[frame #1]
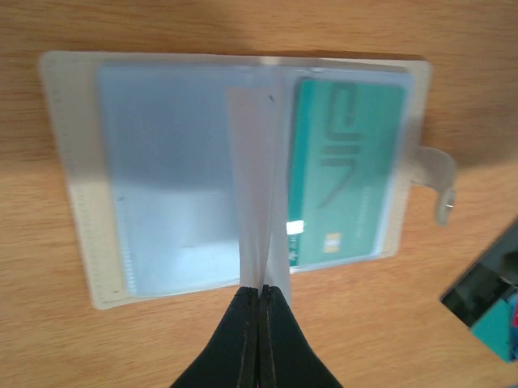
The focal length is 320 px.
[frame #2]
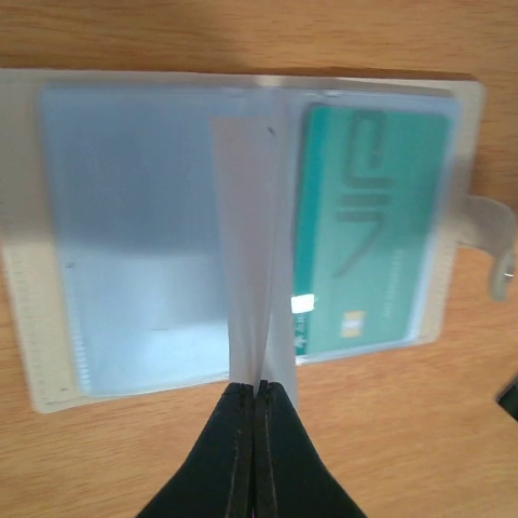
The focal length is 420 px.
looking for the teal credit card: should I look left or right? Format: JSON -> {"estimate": "right"}
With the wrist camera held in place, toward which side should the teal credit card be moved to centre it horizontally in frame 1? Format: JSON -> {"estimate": "left"}
